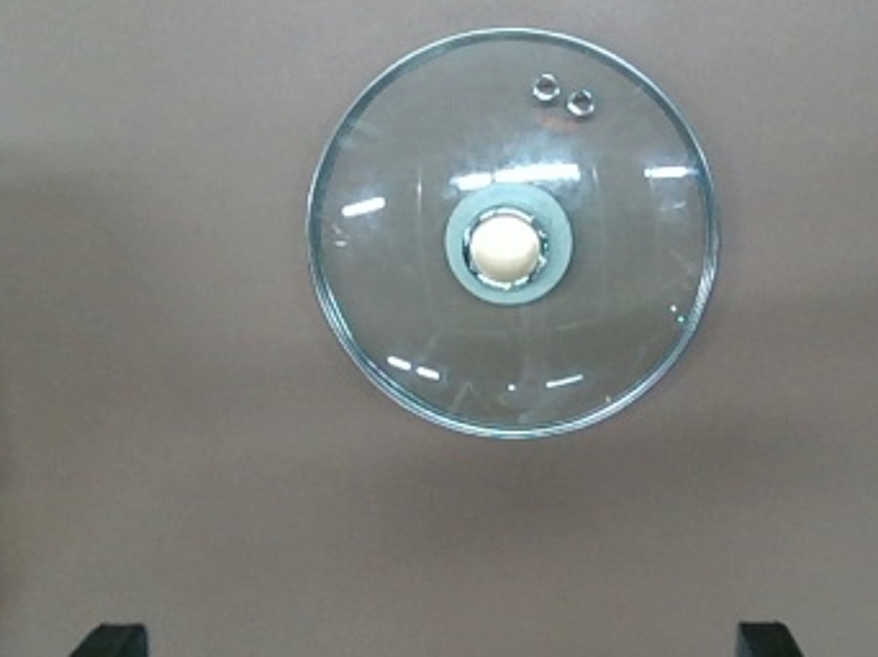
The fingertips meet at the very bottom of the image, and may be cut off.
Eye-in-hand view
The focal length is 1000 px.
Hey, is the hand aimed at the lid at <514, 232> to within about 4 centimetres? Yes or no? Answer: No
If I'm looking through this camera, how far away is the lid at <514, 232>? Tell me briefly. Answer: 54 centimetres, roughly.
